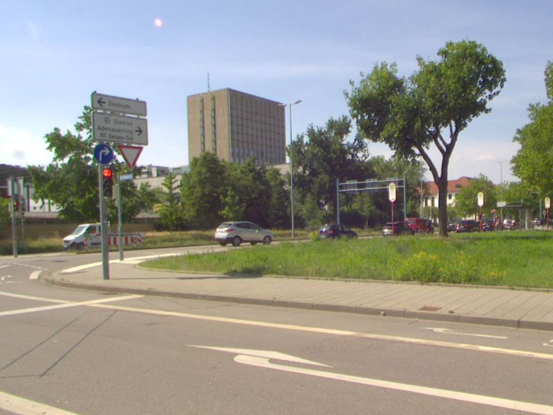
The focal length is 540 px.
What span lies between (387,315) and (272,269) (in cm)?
616

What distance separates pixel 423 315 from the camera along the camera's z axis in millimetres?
8902

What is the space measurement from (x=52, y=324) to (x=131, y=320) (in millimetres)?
1251

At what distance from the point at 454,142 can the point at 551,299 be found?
1994 cm

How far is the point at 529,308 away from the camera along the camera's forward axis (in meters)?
8.72

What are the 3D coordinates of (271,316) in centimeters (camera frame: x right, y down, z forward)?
(-7, 190, 968)

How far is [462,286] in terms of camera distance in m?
11.4

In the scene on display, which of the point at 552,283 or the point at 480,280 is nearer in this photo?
the point at 552,283

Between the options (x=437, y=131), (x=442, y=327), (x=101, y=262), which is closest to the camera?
(x=442, y=327)

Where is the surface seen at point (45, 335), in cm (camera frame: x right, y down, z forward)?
(-339, 185, 844)

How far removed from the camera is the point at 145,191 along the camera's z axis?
6548cm

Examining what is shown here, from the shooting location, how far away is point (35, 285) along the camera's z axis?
645 inches

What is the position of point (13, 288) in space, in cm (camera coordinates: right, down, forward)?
(-714, 217, 1577)

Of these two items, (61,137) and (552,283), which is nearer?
(552,283)

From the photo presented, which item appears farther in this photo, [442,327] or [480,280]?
[480,280]

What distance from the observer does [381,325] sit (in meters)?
8.40

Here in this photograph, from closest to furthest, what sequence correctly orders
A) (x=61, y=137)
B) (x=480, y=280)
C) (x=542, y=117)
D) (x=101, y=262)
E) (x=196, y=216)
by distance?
(x=480, y=280), (x=101, y=262), (x=542, y=117), (x=61, y=137), (x=196, y=216)

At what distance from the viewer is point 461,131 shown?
2843cm

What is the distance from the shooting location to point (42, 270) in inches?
835

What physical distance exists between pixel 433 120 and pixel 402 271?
17.0 meters

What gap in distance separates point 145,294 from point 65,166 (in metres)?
50.3

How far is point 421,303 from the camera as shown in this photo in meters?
9.76

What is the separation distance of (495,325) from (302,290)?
4.95 metres
